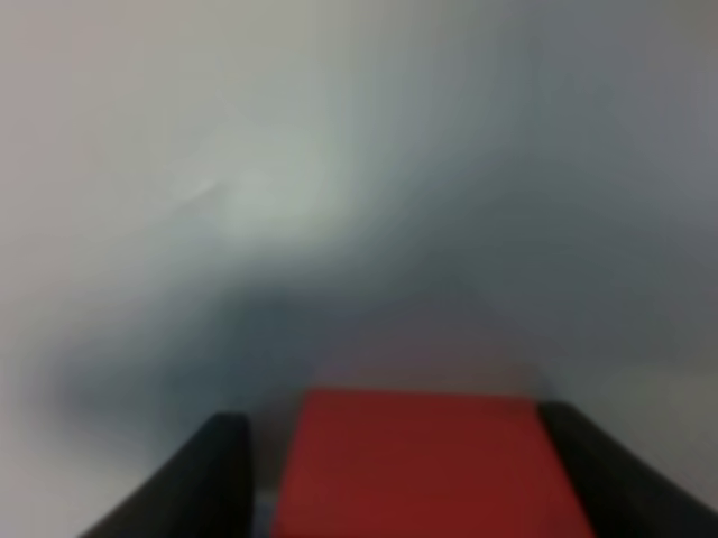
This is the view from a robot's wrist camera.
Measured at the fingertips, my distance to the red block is 2.4 cm.
